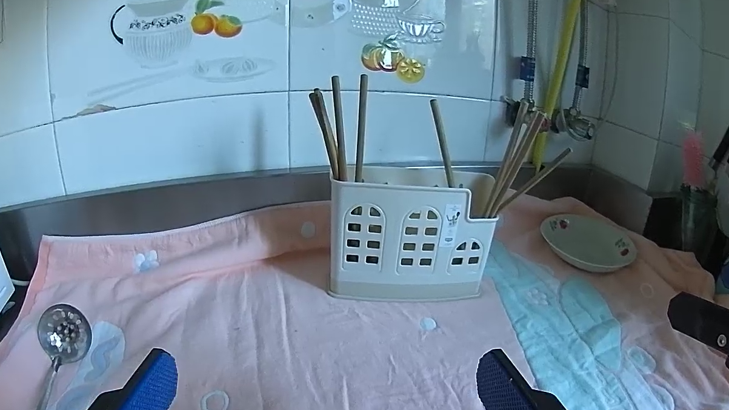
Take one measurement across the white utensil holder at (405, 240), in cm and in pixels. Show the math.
Real span: about 15.6 cm
Edges: (412, 300), (415, 168)
Span in the image = sqrt((415 - 412)^2 + (300 - 168)^2) = 132 px
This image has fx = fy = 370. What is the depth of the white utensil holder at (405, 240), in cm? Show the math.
Distance = focal length * real span / span in the image = 370 * 15.6 / 132 = 43.7 cm
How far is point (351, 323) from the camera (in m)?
0.40
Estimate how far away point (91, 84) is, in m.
0.38
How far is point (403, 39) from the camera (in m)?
0.46
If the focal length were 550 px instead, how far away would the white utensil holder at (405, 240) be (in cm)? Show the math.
Distance = focal length * real span / span in the image = 550 * 15.6 / 132 = 65.0 cm
